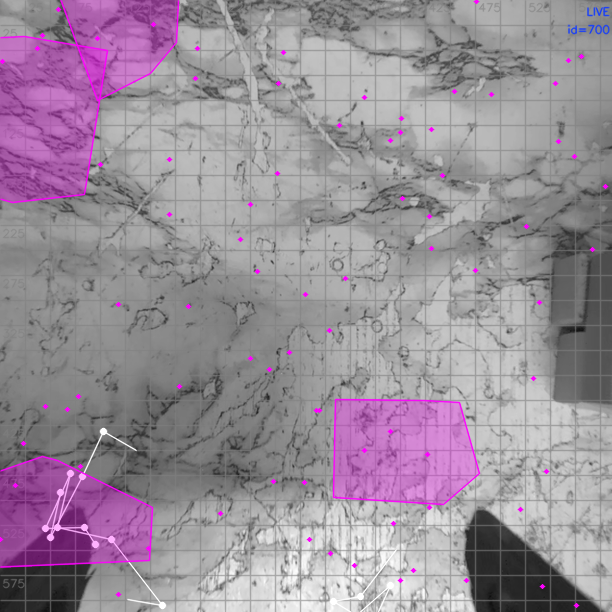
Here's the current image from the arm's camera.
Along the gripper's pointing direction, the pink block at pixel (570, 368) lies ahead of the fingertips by 79 mm.
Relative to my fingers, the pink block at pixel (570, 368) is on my right.
